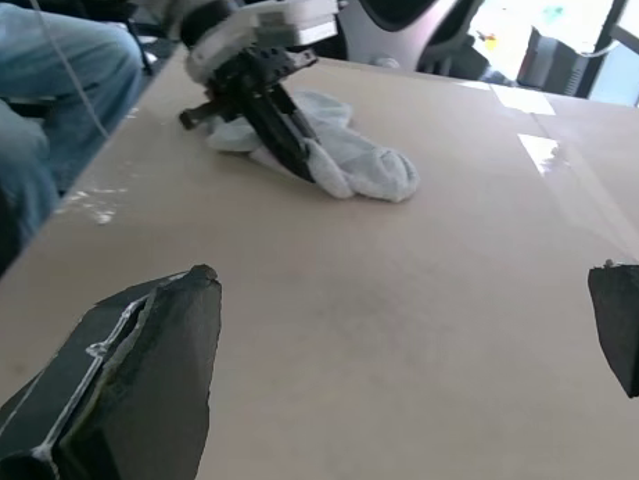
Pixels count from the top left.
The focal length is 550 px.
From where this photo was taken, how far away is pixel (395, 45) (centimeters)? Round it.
Estimated at 85 cm.
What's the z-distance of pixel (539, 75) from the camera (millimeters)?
Maybe 1312 mm.
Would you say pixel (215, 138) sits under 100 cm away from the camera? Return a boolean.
True
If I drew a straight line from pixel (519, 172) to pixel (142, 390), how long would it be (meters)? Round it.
Roughly 0.41 m.
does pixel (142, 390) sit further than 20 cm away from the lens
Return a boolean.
False
